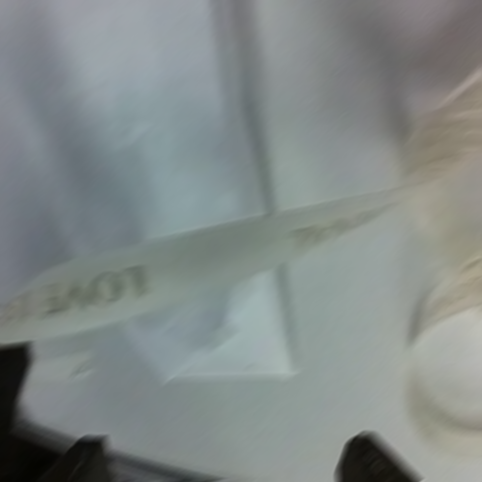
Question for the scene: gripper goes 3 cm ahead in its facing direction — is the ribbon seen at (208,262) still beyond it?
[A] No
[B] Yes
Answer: [B]
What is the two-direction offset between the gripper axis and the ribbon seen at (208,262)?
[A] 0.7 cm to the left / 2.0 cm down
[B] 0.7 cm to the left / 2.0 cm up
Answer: [B]
